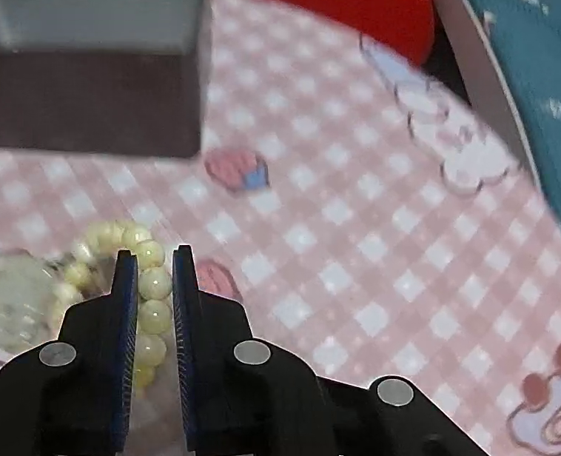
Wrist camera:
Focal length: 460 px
distance from the surface at x=115, y=209 to the surface at x=210, y=262? [centimetres]
Approx. 5.2cm.
Can you tell if the surface at x=496, y=169 is closer to the camera than the surface at x=283, y=397? Write 1 for yes and 0 for no.
0
Which of the surface at x=61, y=211 or the surface at x=280, y=163 is the shorter distance from the camera?
The surface at x=61, y=211.
Quick sanity check: the surface at x=210, y=262 more than 10cm out from the camera? Write 1 for yes and 0 for no.
1
